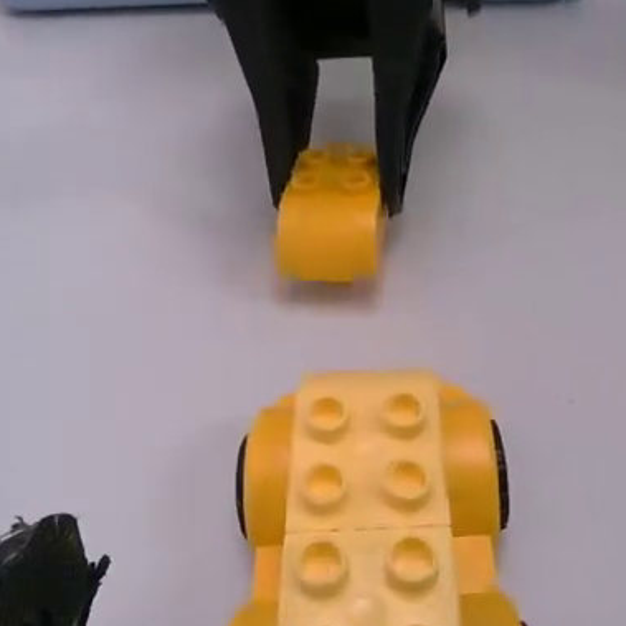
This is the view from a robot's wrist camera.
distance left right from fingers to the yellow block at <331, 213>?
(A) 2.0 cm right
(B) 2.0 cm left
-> (B) 2.0 cm left
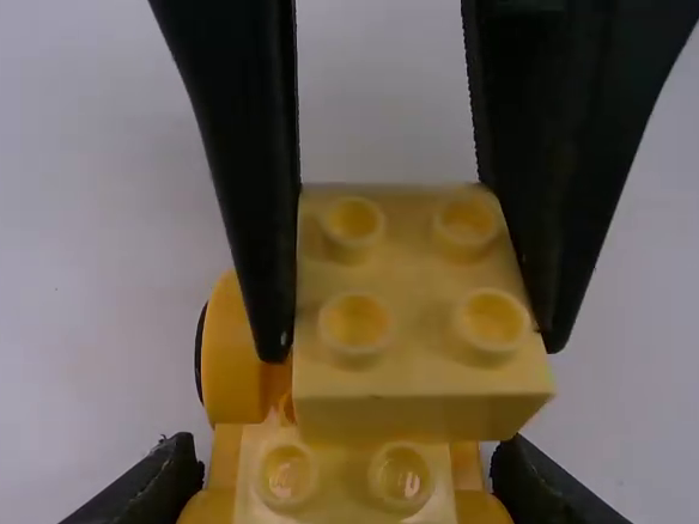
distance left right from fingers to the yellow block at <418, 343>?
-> 1.0 cm right
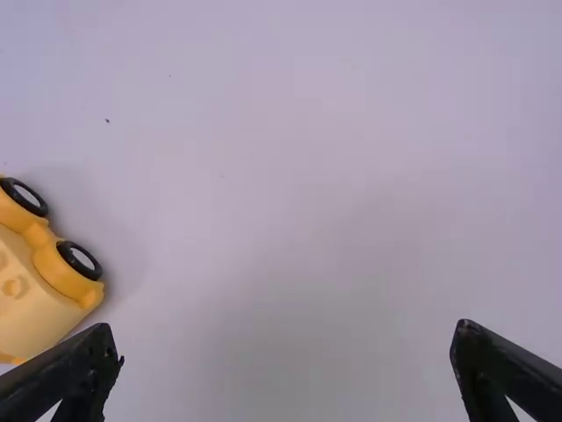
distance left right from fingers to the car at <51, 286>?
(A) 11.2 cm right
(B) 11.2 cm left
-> (B) 11.2 cm left
